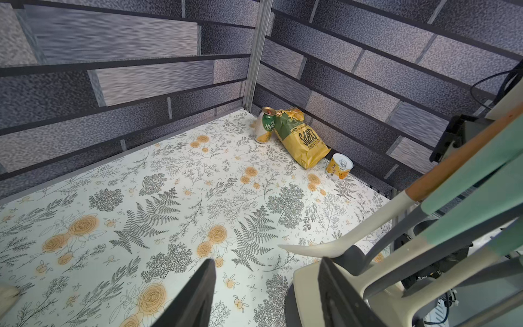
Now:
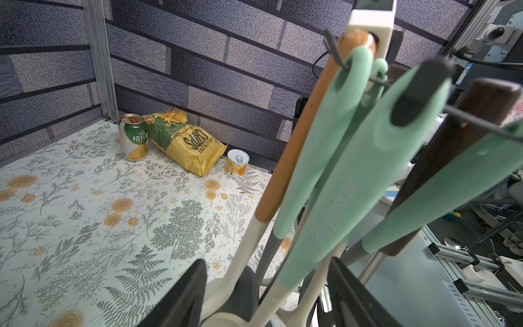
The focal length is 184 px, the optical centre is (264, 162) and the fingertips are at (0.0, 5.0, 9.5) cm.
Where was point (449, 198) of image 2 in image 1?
out of view
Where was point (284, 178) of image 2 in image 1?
[450, 168]
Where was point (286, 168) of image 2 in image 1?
[456, 161]
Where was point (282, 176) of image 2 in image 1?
[449, 166]
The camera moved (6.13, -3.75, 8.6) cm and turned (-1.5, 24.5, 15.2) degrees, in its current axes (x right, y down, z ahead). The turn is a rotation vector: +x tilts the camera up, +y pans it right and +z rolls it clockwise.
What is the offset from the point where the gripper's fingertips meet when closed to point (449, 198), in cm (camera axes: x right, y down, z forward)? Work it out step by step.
Same point in image 1: out of view, so can't triangulate
Depth by eye ~ 8.8 cm
Right of the camera = (x - centre x) * depth / focal length = (449 - 264) * 8.8 / 184 = 8.8 cm
Down from the camera = (y - centre y) * depth / focal length = (198 - 162) * 8.8 / 184 = 1.7 cm
Offset = (right, down, depth) - fingertips = (8.8, 1.7, 8.8) - (0.0, 5.0, 9.5) = (8.8, -3.3, -0.7) cm
Between the fingers? no
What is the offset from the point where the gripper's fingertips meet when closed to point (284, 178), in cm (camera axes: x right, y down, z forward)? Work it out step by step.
Same point in image 1: (450, 168)
Lens distortion: small
Without the rotation = (450, 168) rotated by (1.5, -24.5, -15.2) degrees = (331, 134)
Shift in x = 331 - 284 = 47 px
Pixels from centre = 331 - 264 = 67 px
Depth = (focal length * move right - pixels from centre * move ahead) / shift = (184 * 6.13 - 67 * 8.6) / 47 = (1127.92 - 576.2) / 47 = 551.72 / 47 = 11.7 cm
Right of the camera = (x - centre x) * depth / focal length = (284 - 264) * 11.7 / 184 = 1.3 cm
Down from the camera = (y - centre y) * depth / focal length = (178 - 162) * 11.7 / 184 = 1.0 cm
Offset = (right, down, depth) - fingertips = (1.3, 1.0, 11.7) - (0.0, 5.0, 9.5) = (1.3, -4.0, 2.2) cm
Between the fingers? no
